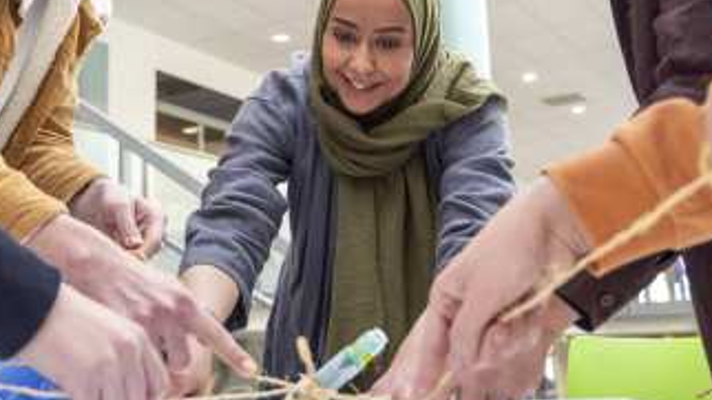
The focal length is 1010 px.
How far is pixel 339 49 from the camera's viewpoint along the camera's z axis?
167 centimetres

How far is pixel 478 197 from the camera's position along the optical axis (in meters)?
1.50

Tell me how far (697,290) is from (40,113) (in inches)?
35.1

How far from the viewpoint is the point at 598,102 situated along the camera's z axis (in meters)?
9.59

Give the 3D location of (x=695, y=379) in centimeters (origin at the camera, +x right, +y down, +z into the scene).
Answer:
(67, 35, 204)

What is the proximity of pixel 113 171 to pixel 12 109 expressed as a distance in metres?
3.58

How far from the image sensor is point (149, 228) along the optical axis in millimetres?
1365

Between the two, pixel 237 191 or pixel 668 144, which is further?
pixel 237 191

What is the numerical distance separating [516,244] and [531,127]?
9840mm

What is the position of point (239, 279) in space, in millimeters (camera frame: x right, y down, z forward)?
(-171, 117, 1483)

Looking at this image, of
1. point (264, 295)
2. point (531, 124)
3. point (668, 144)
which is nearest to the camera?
point (668, 144)

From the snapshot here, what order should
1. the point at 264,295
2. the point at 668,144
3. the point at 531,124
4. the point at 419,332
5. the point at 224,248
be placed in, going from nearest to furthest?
the point at 668,144, the point at 419,332, the point at 224,248, the point at 264,295, the point at 531,124

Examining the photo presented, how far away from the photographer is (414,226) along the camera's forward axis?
65.0 inches

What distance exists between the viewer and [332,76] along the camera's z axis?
1.68m

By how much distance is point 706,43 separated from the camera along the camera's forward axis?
0.81 meters

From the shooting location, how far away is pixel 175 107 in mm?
8222

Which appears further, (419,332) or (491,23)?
(491,23)

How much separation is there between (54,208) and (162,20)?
6.08m

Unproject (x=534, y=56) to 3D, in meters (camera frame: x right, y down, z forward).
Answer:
(1.39, -1.13, 7.94)

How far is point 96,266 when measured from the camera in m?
0.92

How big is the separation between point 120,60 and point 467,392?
6.30 meters

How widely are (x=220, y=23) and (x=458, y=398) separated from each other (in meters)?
6.17
